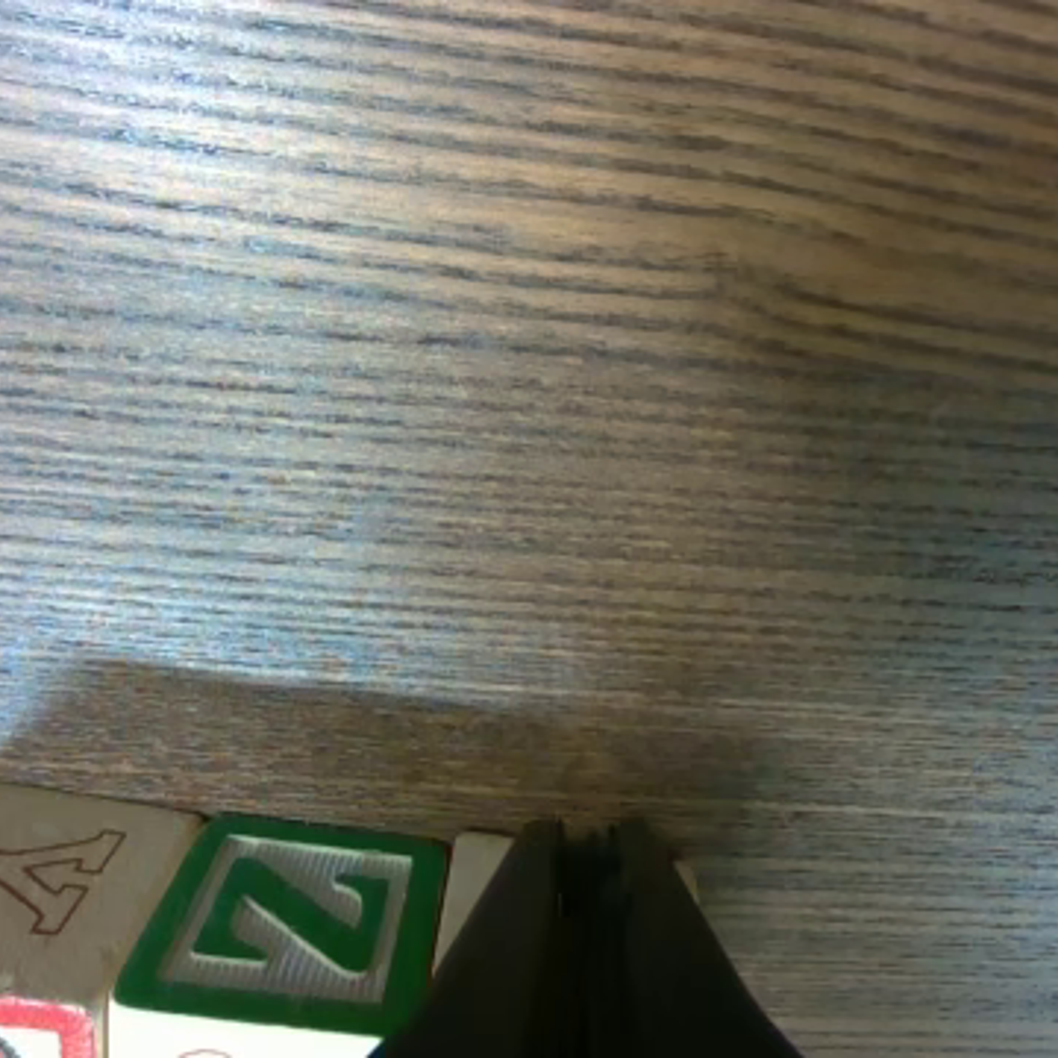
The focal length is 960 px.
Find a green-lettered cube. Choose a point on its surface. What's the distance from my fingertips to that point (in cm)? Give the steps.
Where the fingertips would meet: pixel (589, 869), depth ≈ 9.5 cm
Green-lettered cube: pixel (280, 959), depth ≈ 9.7 cm
Ahead = object depth - fingertip depth = 9.7 - 9.5 = 0.2 cm
Right of the fingertips ≈ -3.2 cm
Down from the fingertips ≈ 1.0 cm
Straight-line distance = sqrt(ahead^2 + right^2 + down^2) = sqrt(0.2^2 + (-3.2)^2 + 1.0^2) = 3.4 cm
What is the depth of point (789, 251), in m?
0.096
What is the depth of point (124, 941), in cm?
9.6
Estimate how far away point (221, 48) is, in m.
0.089
